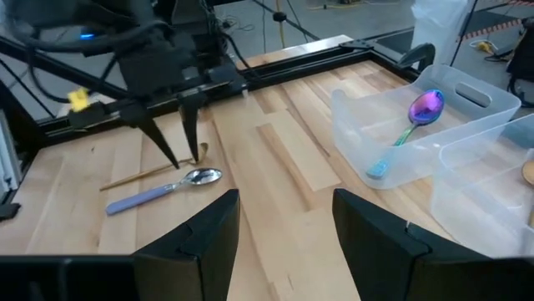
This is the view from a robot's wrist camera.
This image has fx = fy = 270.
Does the TCP fall short of the lavender handle after 17cm along its heading? Answer yes or no.
yes
For the lavender handle, what's the left/right correction for the gripper? Measure in centimetres. A rough figure will do.
left: 16cm
Is the gold spoon right of the gripper or left of it?
left
What is the forward (approach-axis) distance from the jaw tips to the gold spoon? Measure in centimetres. A rough figure will do.
29cm
